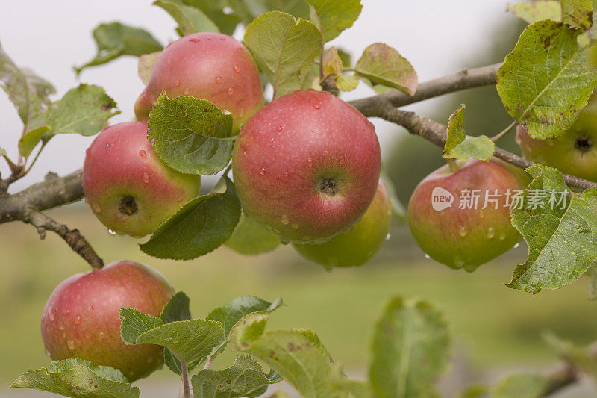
For my lab report, what is the width of the small apple @ <307, 166>?
66 mm.
Depth reading at the small apple @ <307, 166>?
394 mm.
